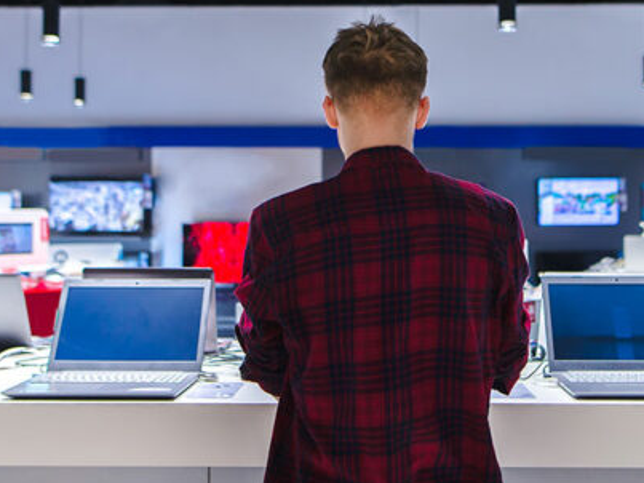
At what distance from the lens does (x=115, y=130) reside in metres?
7.20

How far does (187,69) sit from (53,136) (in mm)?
1469

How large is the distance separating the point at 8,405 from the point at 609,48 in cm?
682

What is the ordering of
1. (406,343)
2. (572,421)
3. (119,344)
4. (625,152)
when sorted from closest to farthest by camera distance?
(406,343)
(572,421)
(119,344)
(625,152)

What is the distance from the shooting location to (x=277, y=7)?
7292mm

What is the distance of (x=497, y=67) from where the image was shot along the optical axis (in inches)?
280

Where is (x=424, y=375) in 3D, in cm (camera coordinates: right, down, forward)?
(16, 21, 111)

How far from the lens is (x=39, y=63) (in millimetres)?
7370

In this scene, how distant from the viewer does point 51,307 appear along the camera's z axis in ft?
15.1

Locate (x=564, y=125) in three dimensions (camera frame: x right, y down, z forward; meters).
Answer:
(2.44, -1.16, 6.98)

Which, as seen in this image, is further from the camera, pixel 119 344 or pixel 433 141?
pixel 433 141

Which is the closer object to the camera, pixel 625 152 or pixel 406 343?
pixel 406 343

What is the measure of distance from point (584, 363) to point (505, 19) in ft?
11.2

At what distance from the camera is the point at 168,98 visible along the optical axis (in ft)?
23.9

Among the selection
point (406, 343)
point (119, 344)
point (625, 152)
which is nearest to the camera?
point (406, 343)

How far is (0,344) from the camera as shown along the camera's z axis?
2.54 m

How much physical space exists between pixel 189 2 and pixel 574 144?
4310 mm

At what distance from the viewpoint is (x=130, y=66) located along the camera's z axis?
24.0 feet

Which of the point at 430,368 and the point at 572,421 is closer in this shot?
the point at 430,368

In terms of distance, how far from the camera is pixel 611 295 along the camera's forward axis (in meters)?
2.00

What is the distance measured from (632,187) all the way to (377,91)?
6484 mm

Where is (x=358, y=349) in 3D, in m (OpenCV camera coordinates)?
(0.06, 0.17, 1.11)

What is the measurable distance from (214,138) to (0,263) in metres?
2.62
